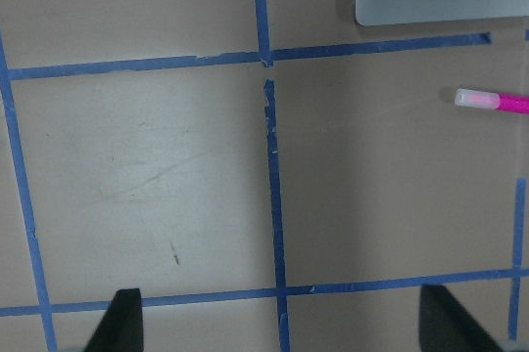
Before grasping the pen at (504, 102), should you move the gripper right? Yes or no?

yes

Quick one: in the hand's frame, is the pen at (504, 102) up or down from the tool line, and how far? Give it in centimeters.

5.7 up

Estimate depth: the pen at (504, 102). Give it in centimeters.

41.6

